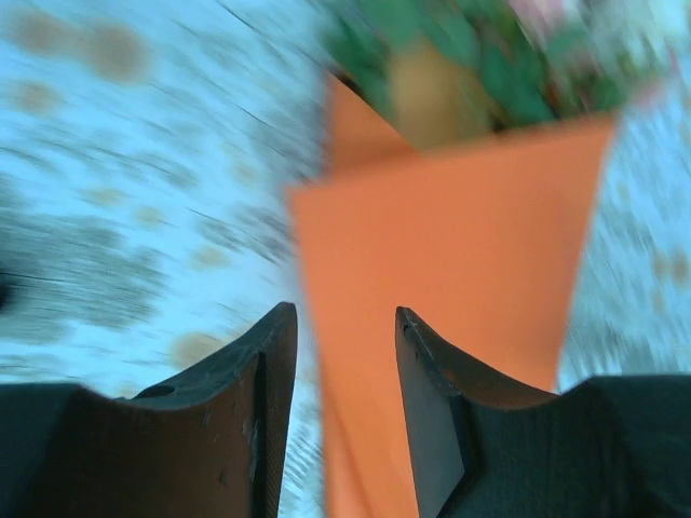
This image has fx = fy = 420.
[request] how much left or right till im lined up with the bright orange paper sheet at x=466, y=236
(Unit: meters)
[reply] right 0.092
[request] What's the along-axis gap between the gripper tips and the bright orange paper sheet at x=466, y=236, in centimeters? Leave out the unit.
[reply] 13.8
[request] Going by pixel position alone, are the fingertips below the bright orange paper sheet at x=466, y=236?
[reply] yes
